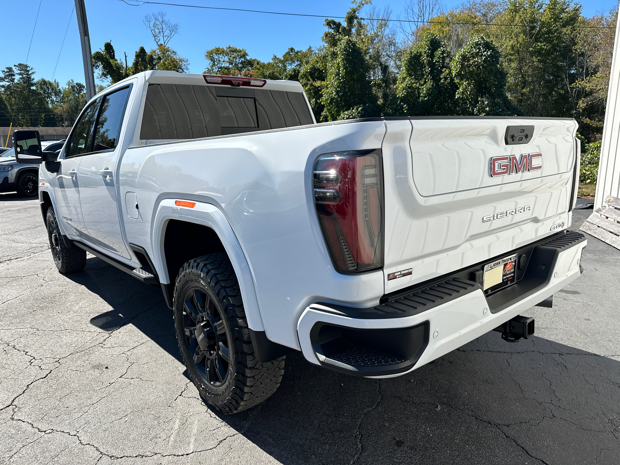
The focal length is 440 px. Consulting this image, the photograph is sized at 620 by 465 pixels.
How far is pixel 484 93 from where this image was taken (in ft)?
65.1

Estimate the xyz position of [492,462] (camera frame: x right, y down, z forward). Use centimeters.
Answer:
(89, 112, 216)

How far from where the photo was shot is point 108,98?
4039 mm

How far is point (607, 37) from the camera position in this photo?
2703 centimetres

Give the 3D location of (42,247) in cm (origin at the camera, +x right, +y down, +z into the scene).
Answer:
(-435, 25, 721)

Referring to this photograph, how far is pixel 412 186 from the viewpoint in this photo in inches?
71.5

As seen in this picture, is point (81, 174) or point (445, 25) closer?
point (81, 174)

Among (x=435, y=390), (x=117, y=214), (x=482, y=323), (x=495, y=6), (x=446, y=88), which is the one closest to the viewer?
(x=482, y=323)

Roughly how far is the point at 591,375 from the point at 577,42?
35671mm

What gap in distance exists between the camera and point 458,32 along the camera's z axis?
38.2 metres

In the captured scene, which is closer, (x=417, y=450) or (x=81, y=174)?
(x=417, y=450)

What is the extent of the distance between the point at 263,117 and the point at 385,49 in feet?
114

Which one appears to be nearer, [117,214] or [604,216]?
[117,214]

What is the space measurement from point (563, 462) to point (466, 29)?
147 ft

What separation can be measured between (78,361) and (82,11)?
52.2 feet

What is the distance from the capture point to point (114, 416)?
262cm

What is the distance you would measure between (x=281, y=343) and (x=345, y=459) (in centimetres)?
71

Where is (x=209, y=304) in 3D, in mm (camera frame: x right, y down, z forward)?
(-571, 409, 2506)

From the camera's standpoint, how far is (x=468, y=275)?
222 cm

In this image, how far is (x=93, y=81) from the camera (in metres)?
15.4

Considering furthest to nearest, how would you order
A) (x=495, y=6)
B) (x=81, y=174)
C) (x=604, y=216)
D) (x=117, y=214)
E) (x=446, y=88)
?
(x=495, y=6) > (x=446, y=88) > (x=604, y=216) > (x=81, y=174) > (x=117, y=214)

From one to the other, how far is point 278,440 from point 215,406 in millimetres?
426

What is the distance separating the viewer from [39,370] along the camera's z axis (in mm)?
3193
